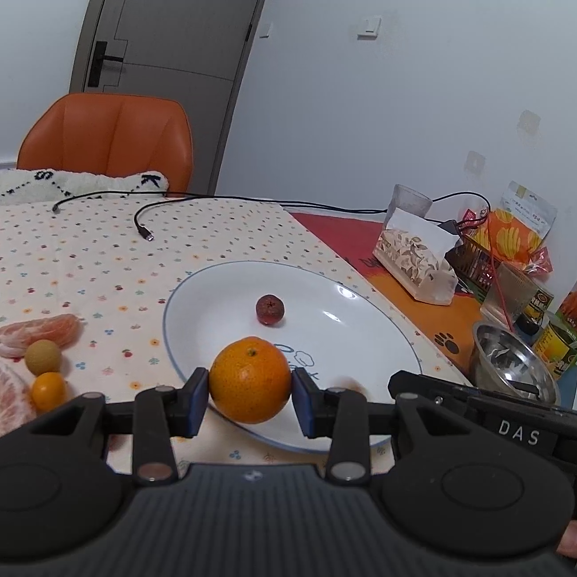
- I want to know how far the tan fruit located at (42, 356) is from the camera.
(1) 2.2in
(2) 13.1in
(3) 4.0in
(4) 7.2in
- (4) 7.2in
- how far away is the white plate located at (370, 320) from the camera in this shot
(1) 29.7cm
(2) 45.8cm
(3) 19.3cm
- (1) 29.7cm
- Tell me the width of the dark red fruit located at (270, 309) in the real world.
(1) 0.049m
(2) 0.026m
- (2) 0.026m
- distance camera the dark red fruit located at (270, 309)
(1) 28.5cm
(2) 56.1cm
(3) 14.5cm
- (1) 28.5cm
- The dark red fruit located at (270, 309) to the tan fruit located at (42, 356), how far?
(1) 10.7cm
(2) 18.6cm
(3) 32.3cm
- (2) 18.6cm
